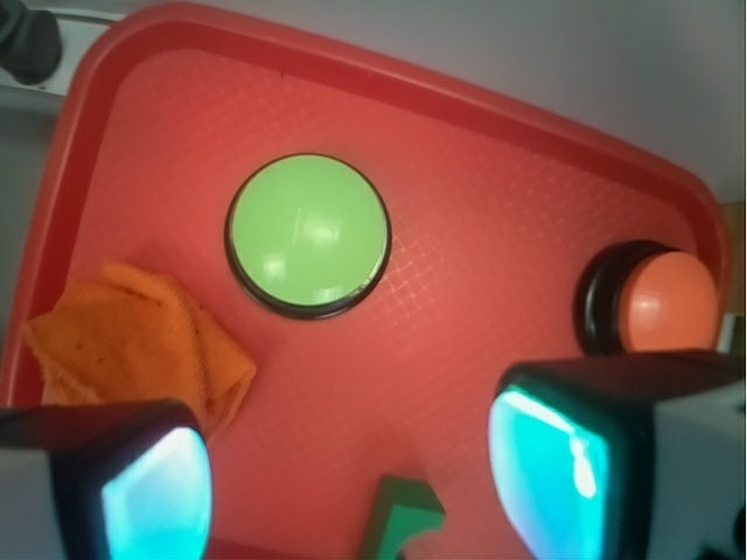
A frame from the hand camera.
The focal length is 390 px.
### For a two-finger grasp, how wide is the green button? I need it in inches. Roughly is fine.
3 inches.

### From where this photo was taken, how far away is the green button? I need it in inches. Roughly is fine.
7 inches.

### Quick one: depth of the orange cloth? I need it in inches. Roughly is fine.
7 inches.

